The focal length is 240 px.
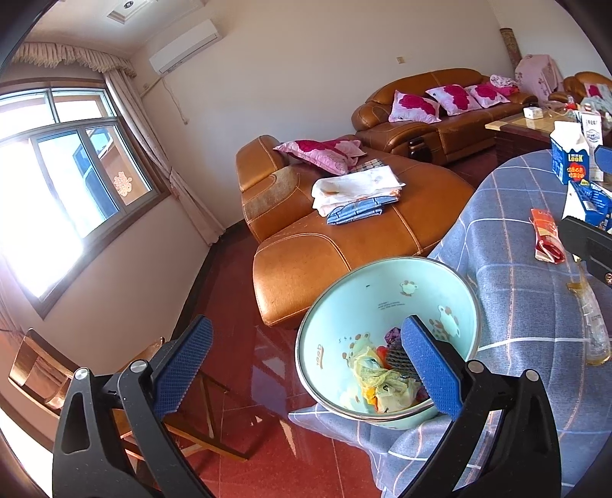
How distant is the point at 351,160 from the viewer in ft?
5.329

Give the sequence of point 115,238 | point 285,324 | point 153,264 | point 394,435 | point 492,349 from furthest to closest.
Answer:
point 153,264
point 115,238
point 285,324
point 394,435
point 492,349

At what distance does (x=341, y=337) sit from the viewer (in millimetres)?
363

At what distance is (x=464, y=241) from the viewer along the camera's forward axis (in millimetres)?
316

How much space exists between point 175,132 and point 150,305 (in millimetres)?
1929

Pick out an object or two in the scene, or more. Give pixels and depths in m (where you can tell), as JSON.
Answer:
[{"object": "worktop", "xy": [516, 268]}, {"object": "pale green bin", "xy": [386, 303], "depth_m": 0.369}]

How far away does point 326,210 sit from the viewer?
95.4cm

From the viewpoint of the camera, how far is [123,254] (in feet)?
4.219

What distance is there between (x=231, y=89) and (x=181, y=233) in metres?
1.640

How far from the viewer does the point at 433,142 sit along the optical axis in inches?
62.27

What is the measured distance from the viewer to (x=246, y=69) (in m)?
1.937

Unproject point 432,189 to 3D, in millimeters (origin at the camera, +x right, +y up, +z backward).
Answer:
(508, 254, -838)

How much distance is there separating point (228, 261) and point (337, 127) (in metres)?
1.873

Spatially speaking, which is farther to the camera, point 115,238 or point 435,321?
point 115,238

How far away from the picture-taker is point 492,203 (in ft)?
0.921

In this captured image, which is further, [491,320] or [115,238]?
[115,238]

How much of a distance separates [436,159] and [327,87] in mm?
1424

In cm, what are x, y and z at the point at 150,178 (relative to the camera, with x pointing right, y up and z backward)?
(-159.7, 74.5, -194.5)
